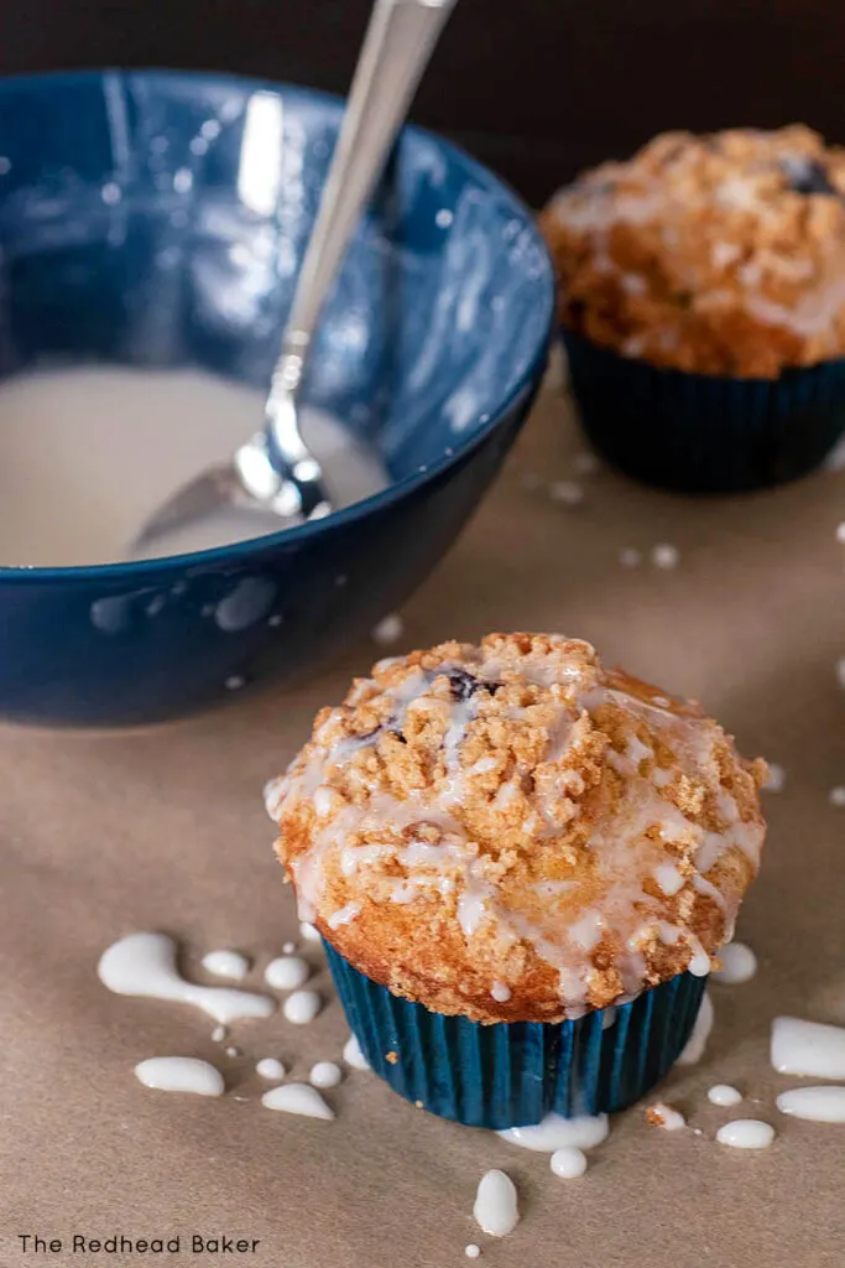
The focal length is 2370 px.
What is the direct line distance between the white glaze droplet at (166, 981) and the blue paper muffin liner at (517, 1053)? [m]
0.068 m.

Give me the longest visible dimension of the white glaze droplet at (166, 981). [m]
0.030 m.

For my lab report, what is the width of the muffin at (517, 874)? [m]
0.075 m.

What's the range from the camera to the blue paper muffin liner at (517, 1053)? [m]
0.369 m.

